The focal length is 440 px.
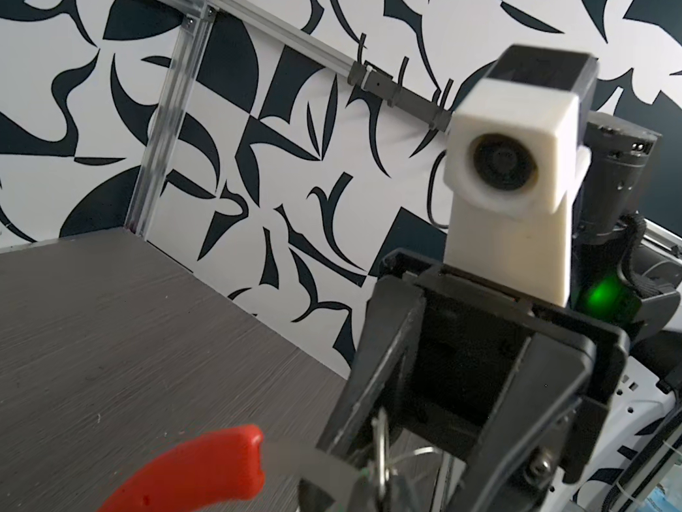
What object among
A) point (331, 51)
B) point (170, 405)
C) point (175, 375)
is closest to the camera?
point (170, 405)

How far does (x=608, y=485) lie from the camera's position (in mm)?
712

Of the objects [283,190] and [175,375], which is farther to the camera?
[283,190]

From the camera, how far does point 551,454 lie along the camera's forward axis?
0.489 ft

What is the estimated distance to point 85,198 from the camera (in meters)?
0.820

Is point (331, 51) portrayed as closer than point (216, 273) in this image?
Yes

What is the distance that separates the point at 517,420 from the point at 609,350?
0.166ft

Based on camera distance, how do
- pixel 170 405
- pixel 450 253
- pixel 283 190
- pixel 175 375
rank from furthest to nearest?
pixel 283 190
pixel 175 375
pixel 170 405
pixel 450 253

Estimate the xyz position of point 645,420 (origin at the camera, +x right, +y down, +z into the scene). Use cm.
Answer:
(30.5, 15.4, 41.2)

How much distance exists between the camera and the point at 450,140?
127 mm

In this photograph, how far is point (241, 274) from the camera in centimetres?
89.9

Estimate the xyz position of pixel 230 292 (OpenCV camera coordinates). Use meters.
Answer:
(-0.219, 0.070, 0.916)

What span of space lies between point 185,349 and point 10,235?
1.079ft

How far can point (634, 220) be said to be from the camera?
231 millimetres

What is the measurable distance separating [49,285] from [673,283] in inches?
29.79

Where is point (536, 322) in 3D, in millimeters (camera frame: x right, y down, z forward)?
(70, 22, 150)

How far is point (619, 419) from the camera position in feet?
1.350

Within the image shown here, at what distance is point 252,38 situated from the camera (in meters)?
0.799

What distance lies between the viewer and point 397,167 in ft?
2.445

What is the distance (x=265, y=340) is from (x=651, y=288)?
2.060 ft

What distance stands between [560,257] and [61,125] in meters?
0.783

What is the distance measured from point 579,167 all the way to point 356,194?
65.1 cm

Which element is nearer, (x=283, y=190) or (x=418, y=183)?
(x=418, y=183)
